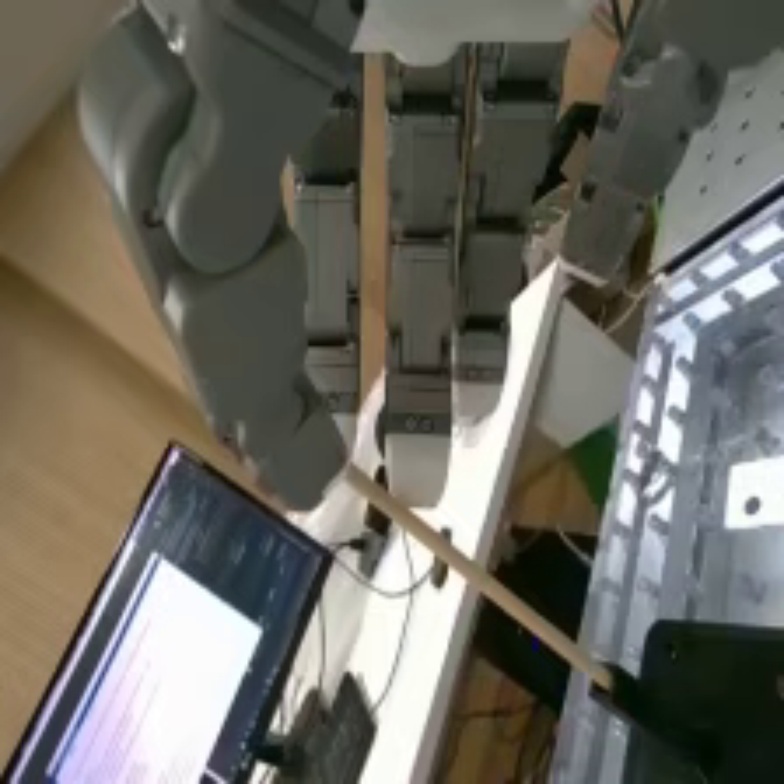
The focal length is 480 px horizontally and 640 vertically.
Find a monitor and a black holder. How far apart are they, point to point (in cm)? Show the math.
Monitor: pixel (176, 666), depth ≈ 77.4 cm
Black holder: pixel (705, 705), depth ≈ 17.1 cm
Gap in the image plane ≈ 53.3 cm
Depth gap = 77.4 - 17.1 = 60.3 cm
Distance = sqrt(gap in the image plane^2 + depth gap^2) = sqrt(53.3^2 + 60.3^2) = 80.5 cm
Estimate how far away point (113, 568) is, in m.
0.79
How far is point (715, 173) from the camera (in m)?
0.32
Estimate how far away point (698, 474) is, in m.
0.23
